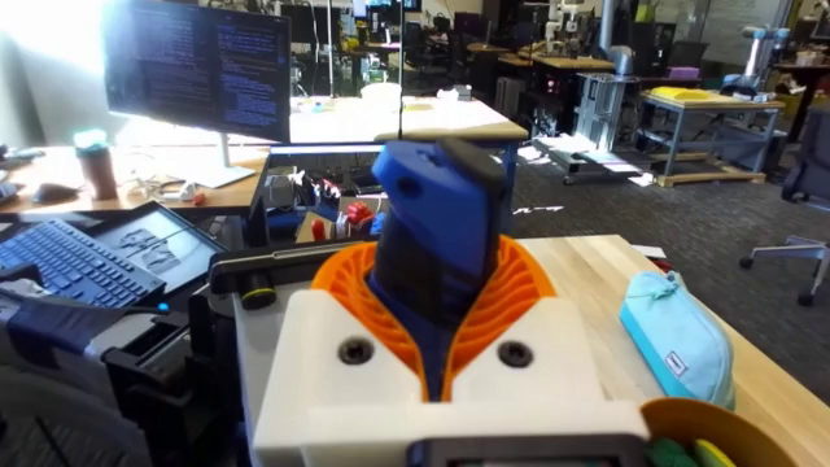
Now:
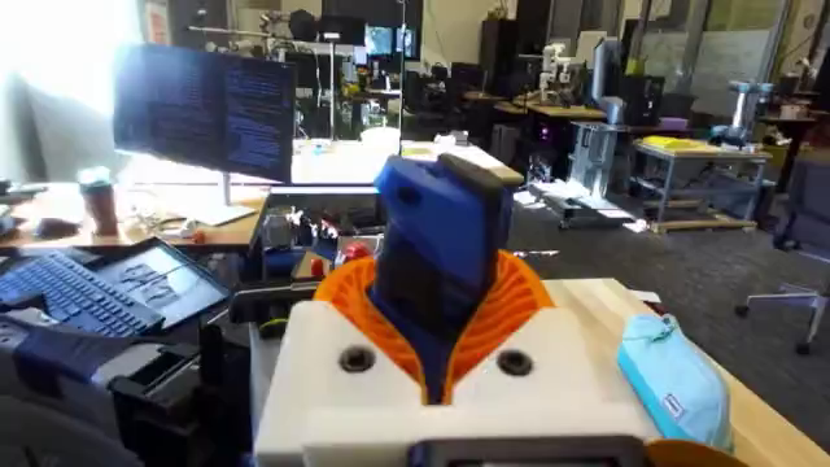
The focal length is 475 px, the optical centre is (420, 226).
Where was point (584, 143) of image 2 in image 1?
[590, 95]
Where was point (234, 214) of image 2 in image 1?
[233, 176]
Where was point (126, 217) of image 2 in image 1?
[125, 181]
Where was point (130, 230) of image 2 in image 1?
[129, 194]
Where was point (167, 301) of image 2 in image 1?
[168, 266]
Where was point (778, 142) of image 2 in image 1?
[792, 90]
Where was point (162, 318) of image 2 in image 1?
[163, 283]
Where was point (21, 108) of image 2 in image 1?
[13, 70]
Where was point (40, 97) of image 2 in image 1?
[32, 59]
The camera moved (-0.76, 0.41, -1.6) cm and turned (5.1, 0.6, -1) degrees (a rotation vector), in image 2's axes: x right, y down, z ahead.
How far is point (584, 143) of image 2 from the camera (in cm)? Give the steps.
Same point in image 1: (590, 95)
Lens distortion: small
With the camera's turn undone = (590, 95) rotated by (-5.1, -0.6, 1) degrees = (583, 143)
Disparity in x = 583 - 584 = -1 px, too small to triangulate
Estimated depth ~ 475.4 cm
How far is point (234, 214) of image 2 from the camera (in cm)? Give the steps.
Same point in image 1: (233, 176)
Lens distortion: small
With the camera's turn undone = (233, 176) rotated by (-5.1, -0.6, 1) degrees = (229, 215)
Disparity in x = 229 - 234 = -5 px, too small to triangulate
Estimated depth ~ 162.0 cm
